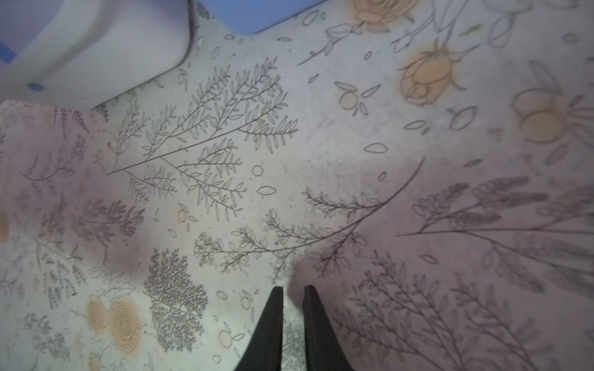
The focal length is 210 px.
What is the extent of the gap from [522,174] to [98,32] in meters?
0.181

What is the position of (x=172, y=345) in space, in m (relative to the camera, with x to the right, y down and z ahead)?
(-0.079, 0.100, 0.135)

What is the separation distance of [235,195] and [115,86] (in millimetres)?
117

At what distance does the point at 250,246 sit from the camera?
0.112m

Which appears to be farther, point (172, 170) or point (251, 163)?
point (172, 170)

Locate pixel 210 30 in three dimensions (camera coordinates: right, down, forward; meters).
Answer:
(-0.051, -0.087, 0.128)

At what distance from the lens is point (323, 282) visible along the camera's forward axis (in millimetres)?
96

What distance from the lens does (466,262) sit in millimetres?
75

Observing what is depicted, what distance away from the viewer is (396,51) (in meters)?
0.086

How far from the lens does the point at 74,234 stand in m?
0.189

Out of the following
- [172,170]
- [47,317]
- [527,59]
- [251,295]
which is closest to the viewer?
[527,59]

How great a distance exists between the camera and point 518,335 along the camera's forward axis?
0.069 m

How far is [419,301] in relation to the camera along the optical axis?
0.264ft

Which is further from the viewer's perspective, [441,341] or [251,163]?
[251,163]

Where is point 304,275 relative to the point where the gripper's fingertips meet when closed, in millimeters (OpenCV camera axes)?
(6, -8, 5)

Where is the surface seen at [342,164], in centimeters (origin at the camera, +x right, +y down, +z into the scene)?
(2.2, -0.7, 9.3)

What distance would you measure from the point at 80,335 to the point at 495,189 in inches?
11.98

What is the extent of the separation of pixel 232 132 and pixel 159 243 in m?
0.090

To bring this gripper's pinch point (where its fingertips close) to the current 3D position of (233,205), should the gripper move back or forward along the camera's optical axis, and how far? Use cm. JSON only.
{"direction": "forward", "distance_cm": 2.3}

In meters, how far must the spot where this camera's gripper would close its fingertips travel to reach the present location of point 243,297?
0.034

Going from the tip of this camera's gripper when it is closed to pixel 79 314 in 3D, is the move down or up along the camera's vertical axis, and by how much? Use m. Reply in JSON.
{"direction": "down", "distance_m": 0.060}

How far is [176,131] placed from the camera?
0.138 meters

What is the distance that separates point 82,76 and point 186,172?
8.1 cm

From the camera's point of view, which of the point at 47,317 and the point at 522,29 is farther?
the point at 47,317

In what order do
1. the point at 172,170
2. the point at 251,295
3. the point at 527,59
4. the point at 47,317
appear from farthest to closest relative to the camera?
1. the point at 47,317
2. the point at 172,170
3. the point at 251,295
4. the point at 527,59

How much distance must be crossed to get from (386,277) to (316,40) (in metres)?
0.105

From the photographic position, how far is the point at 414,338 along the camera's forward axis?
0.081 metres
